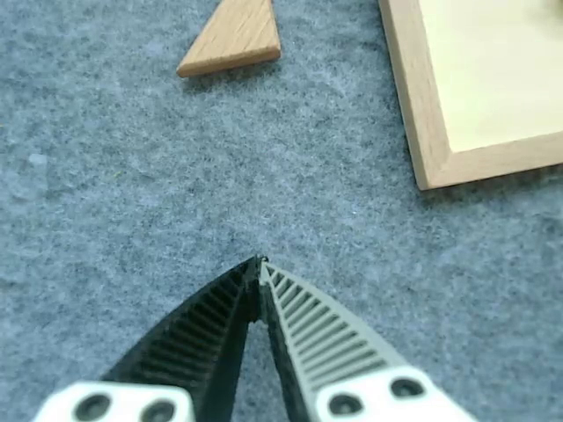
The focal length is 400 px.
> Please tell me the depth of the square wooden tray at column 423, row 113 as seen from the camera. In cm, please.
12.6 cm
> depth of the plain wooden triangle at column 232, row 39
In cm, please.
12.7 cm
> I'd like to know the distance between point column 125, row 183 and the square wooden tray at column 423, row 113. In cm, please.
10.0 cm
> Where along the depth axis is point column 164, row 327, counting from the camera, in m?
0.094 m
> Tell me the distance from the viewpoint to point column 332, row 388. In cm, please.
7.4 cm
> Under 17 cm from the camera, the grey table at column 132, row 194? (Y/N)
Y
